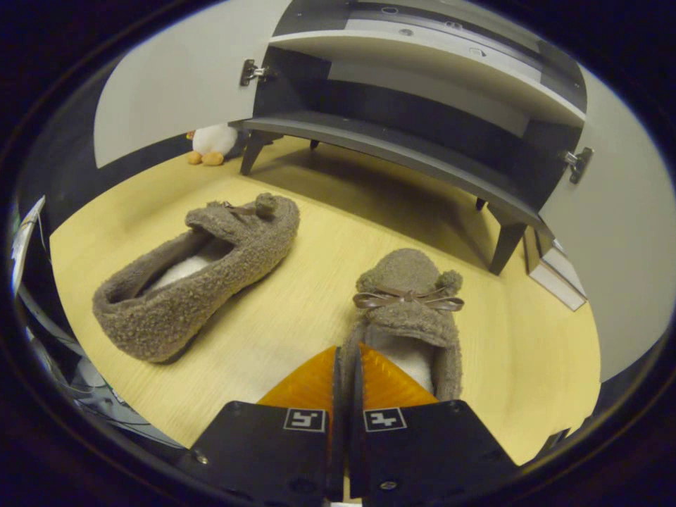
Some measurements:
- In this picture, how far from the camera is the point at (253,406)? No need to be exact.
- The camera is 6 cm from the point at (253,406).
- For my depth test, please say which of the point at (305,268) and the point at (382,99) is the farther object.
- The point at (382,99), by depth.
- Guess how far the point at (260,381) is from the lens. No need to be exact.
- Estimated at 14 cm.
- in the picture how much farther away the point at (408,92) is than the point at (466,274)
No need to be exact.
- About 8 cm further away.
